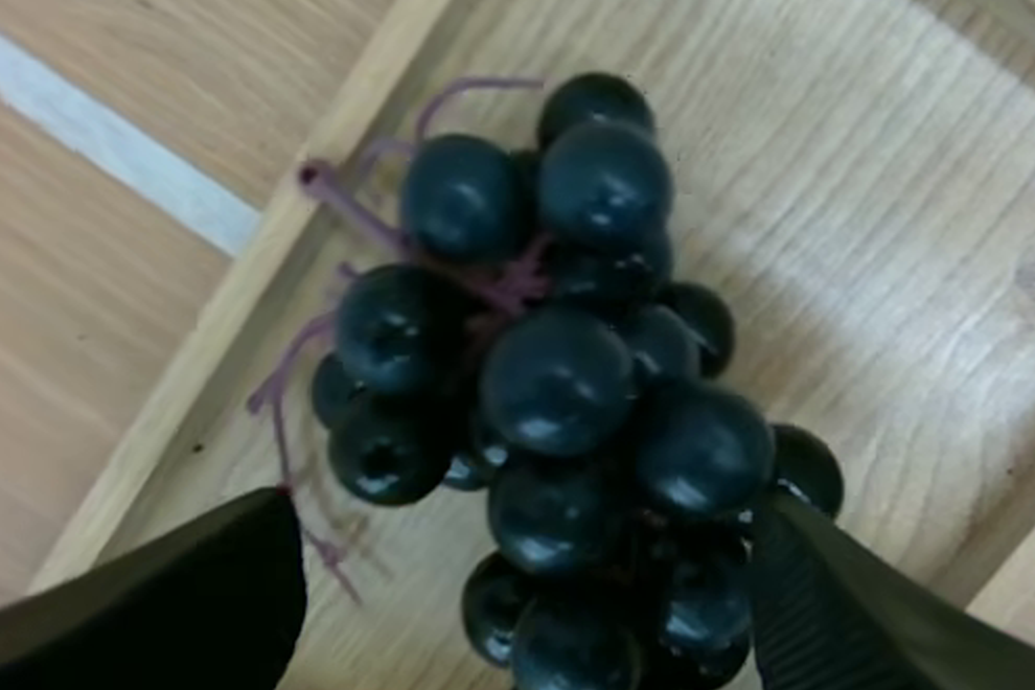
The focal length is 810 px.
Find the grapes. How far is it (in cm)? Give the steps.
Pixel: (571, 423)
Opposite edges: (508, 443), (607, 327)
Size in pixels = √((607 - 508)² + (443 - 327)²) = 153 px
True size ≈ 2.1 cm
Distance from the camera = focal length · true size / size in pixels = 810 · 2.1 / 153 = 11.1 cm
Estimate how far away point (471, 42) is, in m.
0.155
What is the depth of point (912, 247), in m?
0.157
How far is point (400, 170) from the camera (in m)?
0.158
